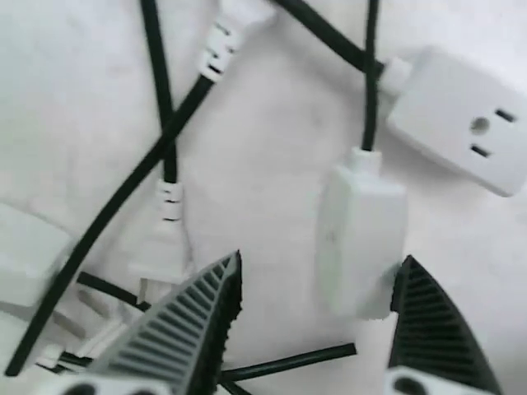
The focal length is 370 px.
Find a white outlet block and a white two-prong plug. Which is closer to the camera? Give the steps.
White outlet block: pixel (361, 240), depth ~ 11.6 cm
White two-prong plug: pixel (161, 257), depth ~ 13.8 cm
Comparison: 11.6 < 13.8
Closer to the camera: white outlet block
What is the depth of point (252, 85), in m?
0.11
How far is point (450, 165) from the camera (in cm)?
11.2
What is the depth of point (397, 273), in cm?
11.7
